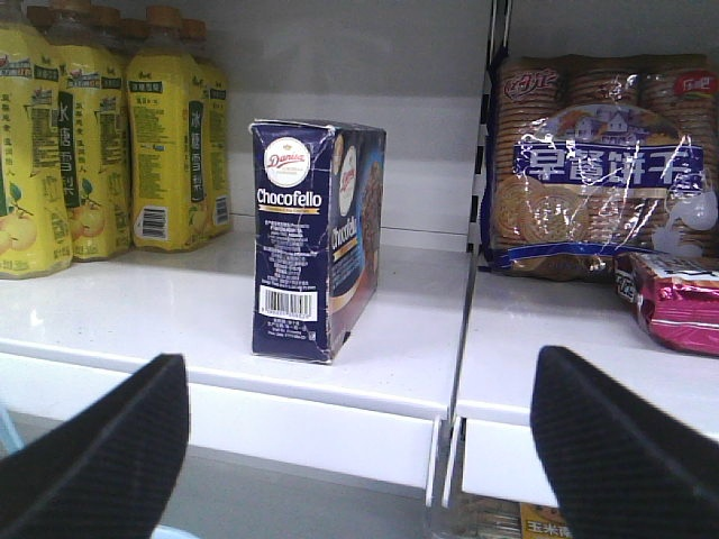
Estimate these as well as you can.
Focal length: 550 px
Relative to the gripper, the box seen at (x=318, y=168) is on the left.
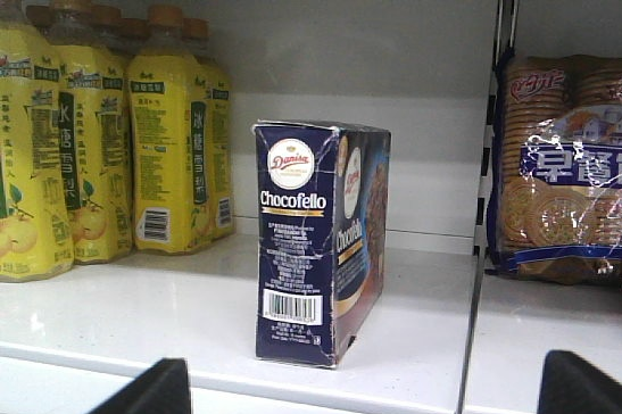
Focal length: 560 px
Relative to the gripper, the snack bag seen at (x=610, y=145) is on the right.
